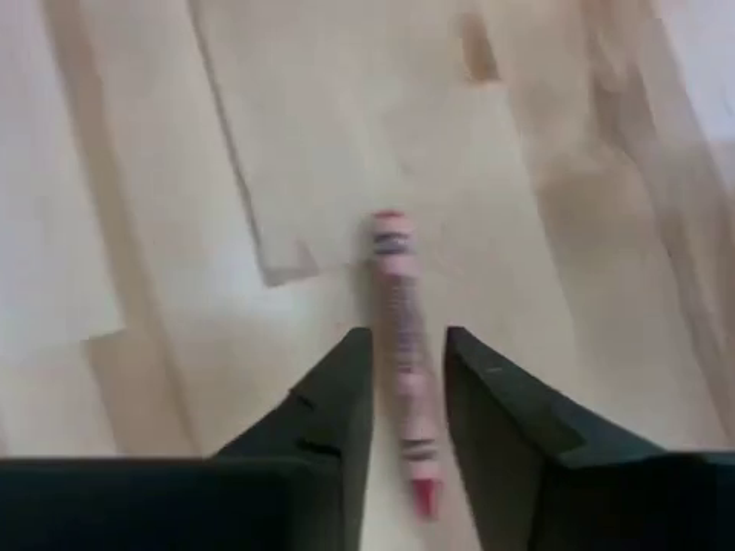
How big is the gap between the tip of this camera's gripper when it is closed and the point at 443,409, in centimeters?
5.1

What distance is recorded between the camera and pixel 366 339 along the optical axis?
99 millimetres

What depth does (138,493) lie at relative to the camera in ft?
0.11

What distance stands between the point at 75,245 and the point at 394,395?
0.351 feet

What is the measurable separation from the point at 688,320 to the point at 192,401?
0.16 metres

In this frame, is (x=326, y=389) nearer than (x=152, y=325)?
Yes

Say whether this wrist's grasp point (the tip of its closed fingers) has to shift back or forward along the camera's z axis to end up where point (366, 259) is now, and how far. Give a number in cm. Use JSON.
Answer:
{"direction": "forward", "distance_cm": 4.4}

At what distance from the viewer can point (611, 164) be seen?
0.16m

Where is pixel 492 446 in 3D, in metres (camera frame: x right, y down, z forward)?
(0.019, 0.026, 0.076)

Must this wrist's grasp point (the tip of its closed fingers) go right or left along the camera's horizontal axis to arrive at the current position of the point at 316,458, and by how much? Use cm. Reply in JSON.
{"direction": "left", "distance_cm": 1.7}

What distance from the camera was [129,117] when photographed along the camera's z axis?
152 millimetres

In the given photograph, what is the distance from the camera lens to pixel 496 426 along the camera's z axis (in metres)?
0.07

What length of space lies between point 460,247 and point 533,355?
0.04m

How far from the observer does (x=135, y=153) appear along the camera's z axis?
0.498 feet

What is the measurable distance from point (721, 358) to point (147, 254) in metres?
0.18

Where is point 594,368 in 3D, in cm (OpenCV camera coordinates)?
(7.1, 2.9, 15.4)

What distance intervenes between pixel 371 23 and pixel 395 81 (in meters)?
0.02

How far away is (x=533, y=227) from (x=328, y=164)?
6.7 cm

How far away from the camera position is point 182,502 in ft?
0.11

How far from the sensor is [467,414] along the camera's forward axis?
87mm

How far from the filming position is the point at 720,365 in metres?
0.15

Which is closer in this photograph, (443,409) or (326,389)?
(326,389)

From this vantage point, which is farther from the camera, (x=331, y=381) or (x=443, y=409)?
(x=443, y=409)

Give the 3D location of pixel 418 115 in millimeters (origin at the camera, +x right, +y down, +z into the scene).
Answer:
(16, -50, 154)

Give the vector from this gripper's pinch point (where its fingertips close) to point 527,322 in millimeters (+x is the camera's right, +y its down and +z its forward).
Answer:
(38, -4, 44)
